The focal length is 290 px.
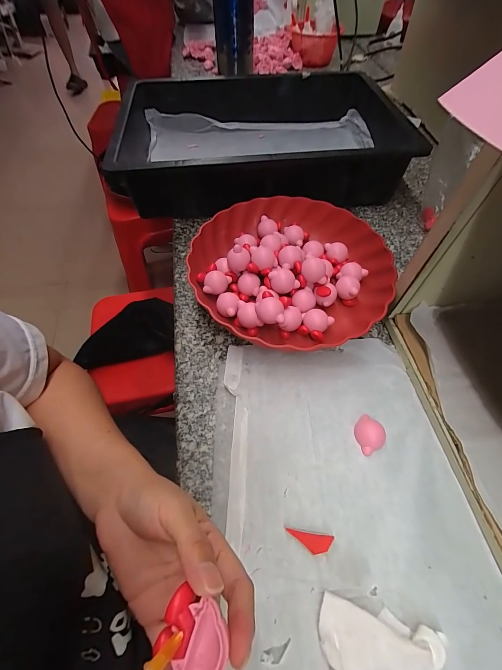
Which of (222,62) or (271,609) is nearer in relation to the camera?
(271,609)

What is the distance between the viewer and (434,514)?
0.251m

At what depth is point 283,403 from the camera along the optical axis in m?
0.298

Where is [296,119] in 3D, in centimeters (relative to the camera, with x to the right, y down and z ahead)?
(9.8, -46.8, 63.5)

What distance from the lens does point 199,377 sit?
12.66 inches

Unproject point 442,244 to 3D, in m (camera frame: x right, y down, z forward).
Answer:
(0.163, -0.077, 0.250)

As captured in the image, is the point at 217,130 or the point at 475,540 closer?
the point at 475,540

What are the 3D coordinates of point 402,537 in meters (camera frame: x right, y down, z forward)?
(0.125, 0.166, 0.241)

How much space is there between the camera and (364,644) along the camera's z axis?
200 millimetres

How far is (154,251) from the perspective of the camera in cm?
154.9

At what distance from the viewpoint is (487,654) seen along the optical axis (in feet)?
0.669

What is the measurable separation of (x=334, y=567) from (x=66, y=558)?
7.57 inches

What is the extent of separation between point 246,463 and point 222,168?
0.365 meters

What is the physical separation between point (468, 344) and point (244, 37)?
0.751 m

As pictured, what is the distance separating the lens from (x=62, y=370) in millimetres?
313

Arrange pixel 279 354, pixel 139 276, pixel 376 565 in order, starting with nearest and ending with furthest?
pixel 376 565, pixel 279 354, pixel 139 276

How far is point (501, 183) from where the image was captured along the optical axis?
0.206 meters

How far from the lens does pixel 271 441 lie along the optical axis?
27.9 centimetres

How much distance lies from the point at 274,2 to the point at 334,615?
1.816m

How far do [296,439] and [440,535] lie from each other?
13.6cm

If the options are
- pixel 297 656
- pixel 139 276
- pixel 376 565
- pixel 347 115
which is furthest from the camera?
pixel 139 276

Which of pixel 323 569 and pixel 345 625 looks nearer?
pixel 345 625

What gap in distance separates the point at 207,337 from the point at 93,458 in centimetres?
16.8
